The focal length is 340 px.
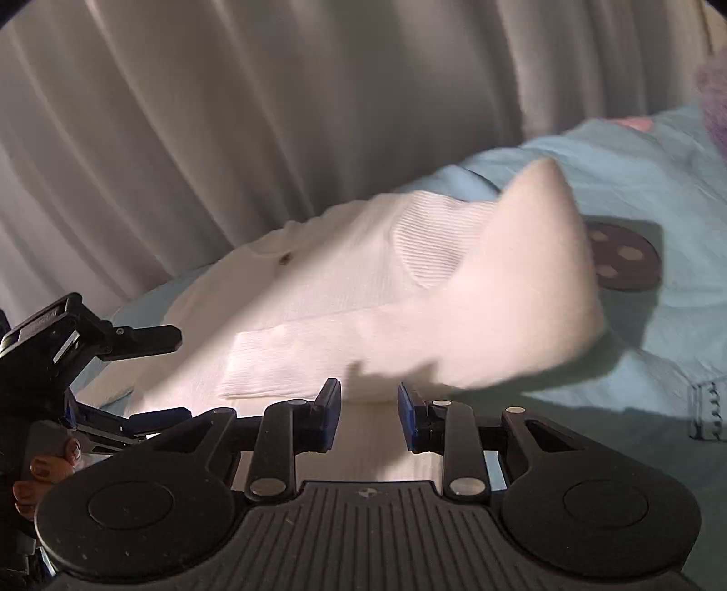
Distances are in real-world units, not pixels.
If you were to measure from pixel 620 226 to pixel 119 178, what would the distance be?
0.71 meters

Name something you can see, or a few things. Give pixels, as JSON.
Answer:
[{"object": "blue sheet", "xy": [658, 191]}]

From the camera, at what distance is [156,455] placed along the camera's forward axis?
0.06m

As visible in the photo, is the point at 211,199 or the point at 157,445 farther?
the point at 211,199

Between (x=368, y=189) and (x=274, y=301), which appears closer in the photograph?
(x=274, y=301)

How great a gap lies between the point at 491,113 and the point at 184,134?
1.499 ft

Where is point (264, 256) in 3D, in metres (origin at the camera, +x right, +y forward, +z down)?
(-0.130, 0.405, -0.062)

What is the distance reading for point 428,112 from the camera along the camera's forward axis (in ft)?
1.38

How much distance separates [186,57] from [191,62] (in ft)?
0.04

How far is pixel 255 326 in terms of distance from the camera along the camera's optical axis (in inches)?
11.98

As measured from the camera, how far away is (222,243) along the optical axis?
0.58 metres

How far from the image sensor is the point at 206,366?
29.4 centimetres

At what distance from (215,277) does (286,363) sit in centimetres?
24.2

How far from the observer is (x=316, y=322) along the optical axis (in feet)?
0.87

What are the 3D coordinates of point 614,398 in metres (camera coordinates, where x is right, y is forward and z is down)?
(0.119, 0.129, 0.044)

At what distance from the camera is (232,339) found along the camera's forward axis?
1.002 feet

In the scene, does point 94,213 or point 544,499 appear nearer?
point 544,499

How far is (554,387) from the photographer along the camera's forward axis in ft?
0.49
